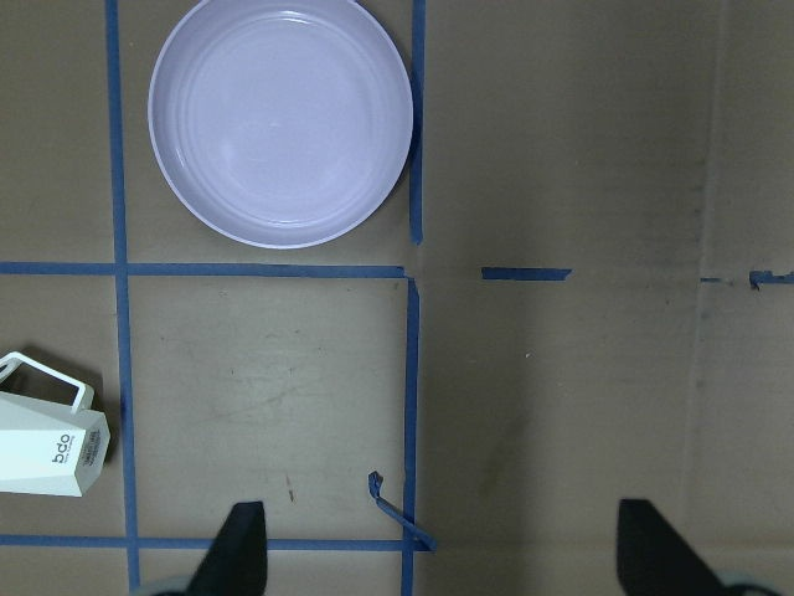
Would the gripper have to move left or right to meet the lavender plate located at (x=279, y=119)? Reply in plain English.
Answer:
The answer is left.
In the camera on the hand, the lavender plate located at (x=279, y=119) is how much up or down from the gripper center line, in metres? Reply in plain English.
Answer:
I'd say 0.168 meters up.
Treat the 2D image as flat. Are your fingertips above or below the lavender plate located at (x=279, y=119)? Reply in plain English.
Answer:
In the 2D image, the fingertips are below the lavender plate located at (x=279, y=119).
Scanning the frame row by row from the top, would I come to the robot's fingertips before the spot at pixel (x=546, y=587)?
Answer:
Yes.
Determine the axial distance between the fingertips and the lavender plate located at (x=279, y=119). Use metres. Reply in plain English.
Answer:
I'd say 0.315 meters.
